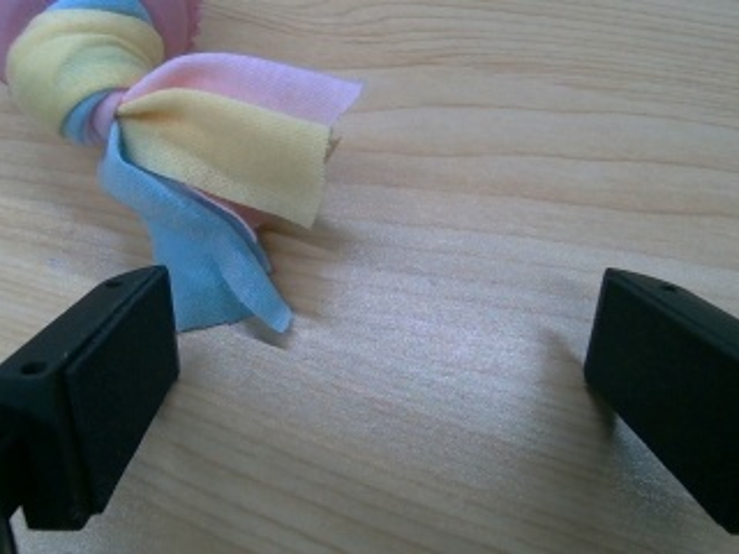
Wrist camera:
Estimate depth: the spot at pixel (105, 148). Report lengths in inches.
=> About 3 inches.
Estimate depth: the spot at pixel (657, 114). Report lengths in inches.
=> About 5 inches.
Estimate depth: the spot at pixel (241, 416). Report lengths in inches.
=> About 4 inches.
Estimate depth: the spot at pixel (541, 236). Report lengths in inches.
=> About 5 inches.
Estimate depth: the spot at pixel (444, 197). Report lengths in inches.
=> About 5 inches.
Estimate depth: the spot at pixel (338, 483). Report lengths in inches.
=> About 4 inches.
